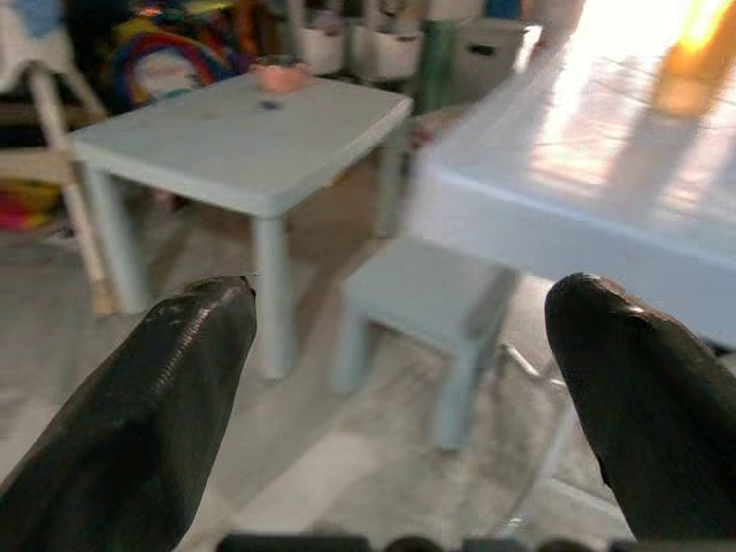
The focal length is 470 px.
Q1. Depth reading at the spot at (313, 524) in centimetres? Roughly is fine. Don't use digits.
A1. Eighty-two centimetres

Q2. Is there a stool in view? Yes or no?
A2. Yes

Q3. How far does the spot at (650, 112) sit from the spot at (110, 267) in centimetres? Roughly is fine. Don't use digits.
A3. One hundred nine centimetres

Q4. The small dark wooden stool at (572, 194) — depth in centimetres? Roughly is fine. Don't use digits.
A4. Not in frame

